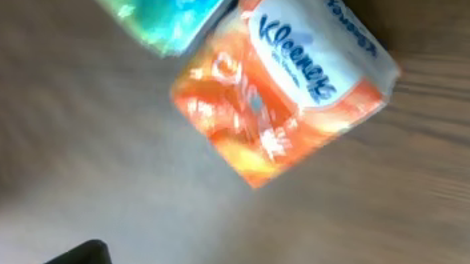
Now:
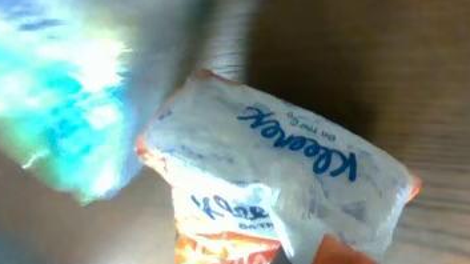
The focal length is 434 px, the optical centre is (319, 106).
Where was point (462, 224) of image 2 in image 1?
[434, 106]
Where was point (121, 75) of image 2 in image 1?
out of view
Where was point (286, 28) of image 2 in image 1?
out of view
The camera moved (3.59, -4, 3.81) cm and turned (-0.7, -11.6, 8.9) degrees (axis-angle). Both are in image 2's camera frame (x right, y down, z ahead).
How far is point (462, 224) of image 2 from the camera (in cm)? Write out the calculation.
Match in image 1: (434, 106)
Lens distortion: small
Without the rotation = (434, 106) rotated by (0.7, 11.6, -8.9) degrees = (533, 74)
Parallax in y = 74 - 224 = -150 px
Pixels from centre = 74 - 106 = -32 px
Depth = (focal length · move down - pixels from centre · move ahead) / parallax = (434 · (-4) - (-32) · 3.81) / (-150) = (-1736 - (-121.92)) / (-150) = -1614.08 / (-150) = 10.8 cm
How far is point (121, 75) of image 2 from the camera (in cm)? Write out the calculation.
Match in image 1: out of view, so can't triangulate
Estimated depth ≈ 8.8 cm
